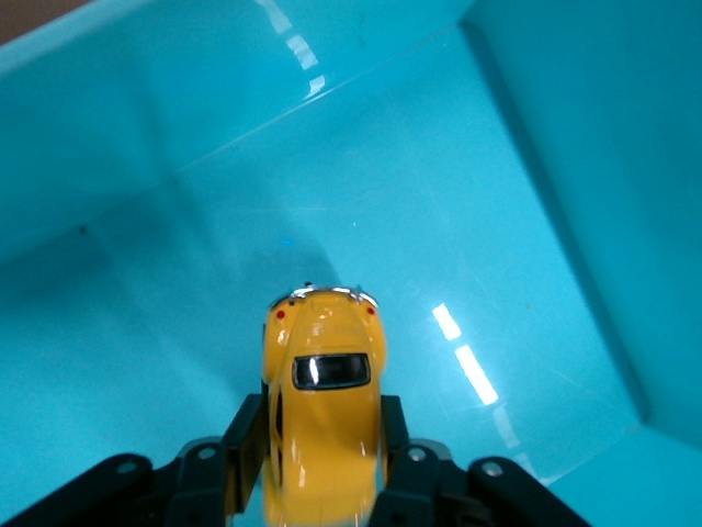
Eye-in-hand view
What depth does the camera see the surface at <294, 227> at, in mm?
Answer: Roughly 184mm.
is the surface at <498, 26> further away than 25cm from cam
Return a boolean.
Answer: false
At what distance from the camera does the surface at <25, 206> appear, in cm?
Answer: That's 14.3cm.
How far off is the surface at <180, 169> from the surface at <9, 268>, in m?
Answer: It comes to 0.080m.
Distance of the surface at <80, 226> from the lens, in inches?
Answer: Estimated at 6.8in.
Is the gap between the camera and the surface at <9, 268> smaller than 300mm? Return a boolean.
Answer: true
